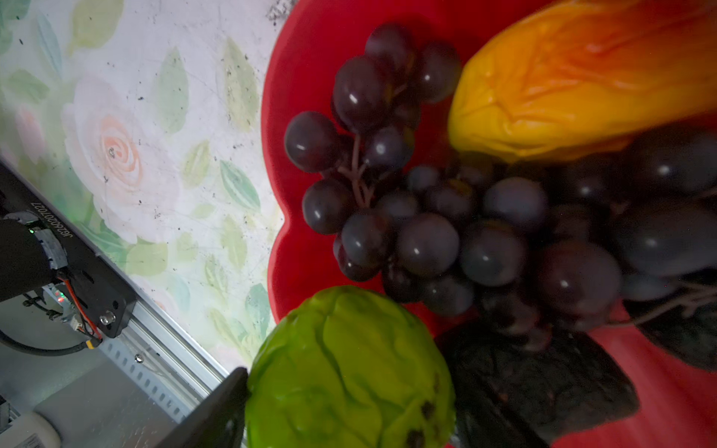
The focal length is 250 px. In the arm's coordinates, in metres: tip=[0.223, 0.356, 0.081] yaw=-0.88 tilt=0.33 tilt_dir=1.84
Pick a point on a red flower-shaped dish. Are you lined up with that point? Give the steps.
Red flower-shaped dish: pixel (306, 69)
Going straight down, the gripper lands at: (386, 286)
Error right in the image ≈ -0.022 m
Error up in the image ≈ 0.100 m
Image right, in the arm's axes = (cos(yaw), sin(yaw)) = (cos(-0.88), sin(-0.88)) = (0.637, -0.771)
Image up, in the arm's axes = (-sin(yaw), cos(yaw)) = (0.771, 0.637)
Move = error right × image right + error up × image up = -0.022 × (0.637, -0.771) + 0.100 × (0.771, 0.637) = (0.063, 0.081) m
New position = tip + move = (0.223, 0.356) + (0.063, 0.081) = (0.286, 0.437) m
Length of the move = √(0.063² + 0.081²) = 0.103 m
Lined up (within 0.02 m)? 0.103 ≥ 0.02, so no
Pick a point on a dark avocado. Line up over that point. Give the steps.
Dark avocado: pixel (534, 387)
Going straight down, the gripper lands at: (386, 286)
Error right in the image ≈ 0.063 m
Error up in the image ≈ 0.002 m
Image right, in the arm's axes = (cos(yaw), sin(yaw)) = (cos(-0.88), sin(-0.88)) = (0.637, -0.771)
Image up, in the arm's axes = (-sin(yaw), cos(yaw)) = (0.771, 0.637)
Move = error right × image right + error up × image up = 0.063 × (0.637, -0.771) + 0.002 × (0.771, 0.637) = (0.042, -0.047) m
New position = tip + move = (0.223, 0.356) + (0.042, -0.047) = (0.265, 0.309) m
Length of the move = √(0.042² + (-0.047)²) = 0.063 m
Lined up to begin with (within 0.02 m)? 0.063 ≥ 0.02, so no
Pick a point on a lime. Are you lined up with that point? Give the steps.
Lime: pixel (350, 369)
Going straight down, the gripper lands at: (386, 286)
Error right in the image ≈ 0.005 m, ignoring height (the point only appears left of the landing spot because of the viewpoint)
Error up in the image ≈ 0.025 m, ignoring height (the point only appears below the landing spot because of the viewpoint)
Image right, in the arm's axes = (cos(yaw), sin(yaw)) = (cos(-0.88), sin(-0.88)) = (0.637, -0.771)
Image up, in the arm's axes = (-sin(yaw), cos(yaw)) = (0.771, 0.637)
Move = error right × image right + error up × image up = 0.005 × (0.637, -0.771) + 0.025 × (0.771, 0.637) = (0.022, 0.012) m
New position = tip + move = (0.223, 0.356) + (0.022, 0.012) = (0.245, 0.368) m
Length of the move = √(0.022² + 0.012²) = 0.025 m
Lined up (within 0.02 m)? 0.025 ≥ 0.02, so no
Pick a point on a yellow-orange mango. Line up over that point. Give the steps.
Yellow-orange mango: pixel (563, 86)
Going straight down, the gripper lands at: (386, 286)
Error right in the image ≈ 0.051 m
Error up in the image ≈ 0.091 m
Image right, in the arm's axes = (cos(yaw), sin(yaw)) = (cos(-0.88), sin(-0.88)) = (0.637, -0.771)
Image up, in the arm's axes = (-sin(yaw), cos(yaw)) = (0.771, 0.637)
Move = error right × image right + error up × image up = 0.051 × (0.637, -0.771) + 0.091 × (0.771, 0.637) = (0.103, 0.019) m
New position = tip + move = (0.223, 0.356) + (0.103, 0.019) = (0.326, 0.375) m
Length of the move = √(0.103² + 0.019²) = 0.105 m
Lined up to begin with (within 0.02 m)? 0.105 ≥ 0.02, so no
